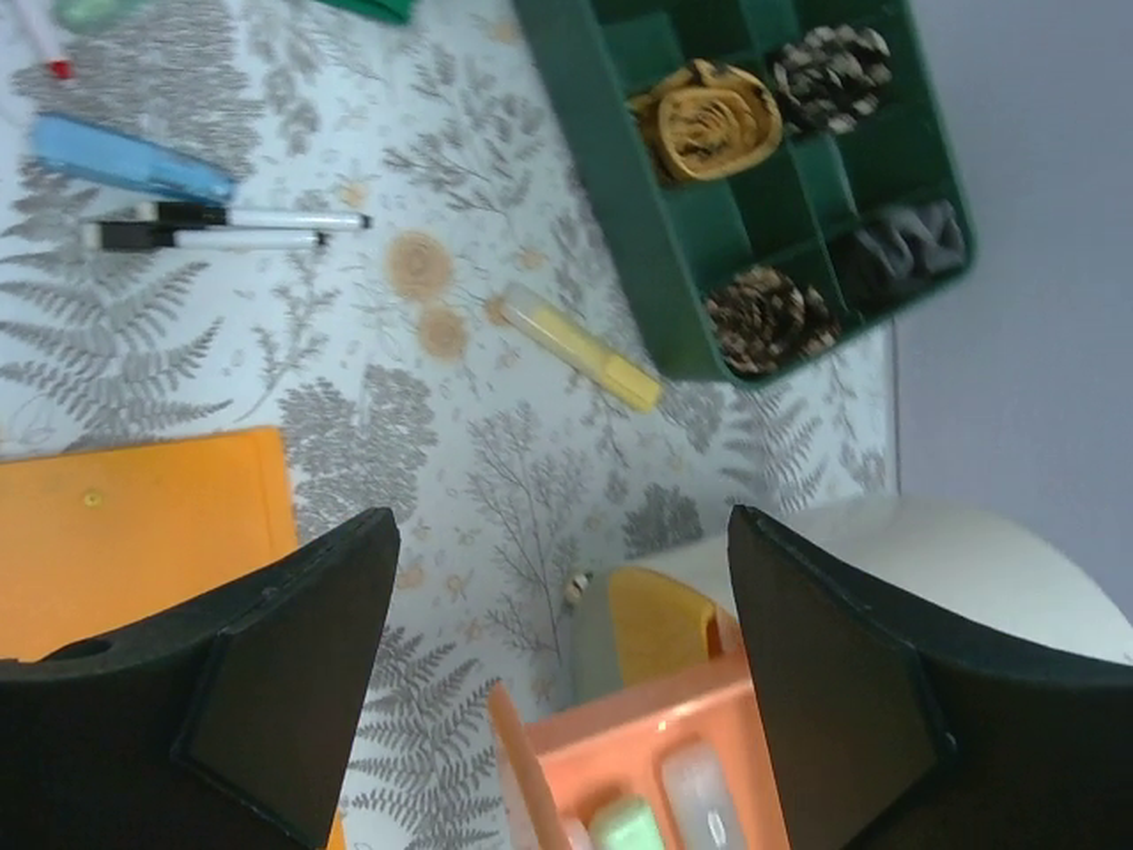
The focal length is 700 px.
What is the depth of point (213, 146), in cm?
35.8
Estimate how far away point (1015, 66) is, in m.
0.474
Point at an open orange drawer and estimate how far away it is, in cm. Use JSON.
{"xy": [655, 762], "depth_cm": 25.9}
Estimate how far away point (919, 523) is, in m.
0.333
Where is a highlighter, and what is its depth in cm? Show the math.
Location: (576, 349)
Edge pixels: (504, 294), (658, 401)
Apparent size = √((658 − 504)² + (401 − 294)²) = 188 px
Real size ≈ 11.8 cm
Distance from the camera = focal length × real size / apparent size = 700 × 11.8 / 188 = 43.9 cm
